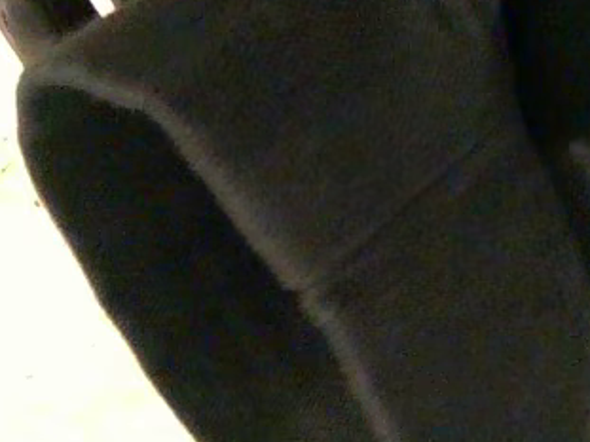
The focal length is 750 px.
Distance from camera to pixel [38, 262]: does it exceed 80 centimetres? No
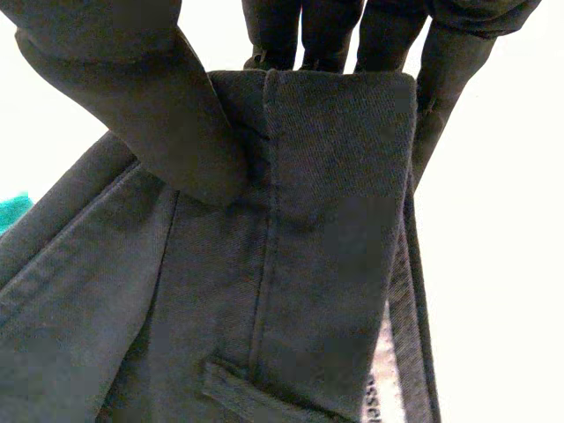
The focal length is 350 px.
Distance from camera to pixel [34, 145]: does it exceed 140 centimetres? No
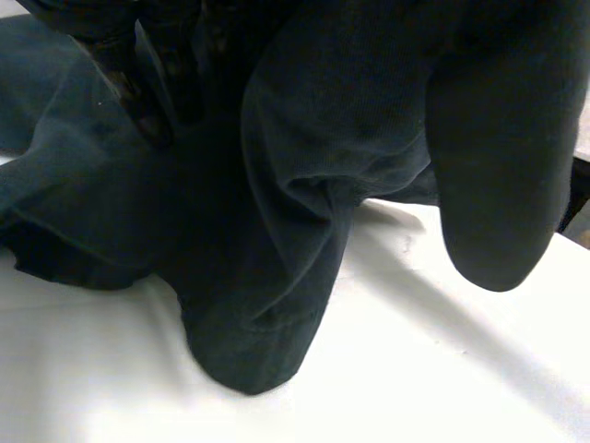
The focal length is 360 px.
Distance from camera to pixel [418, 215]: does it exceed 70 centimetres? No
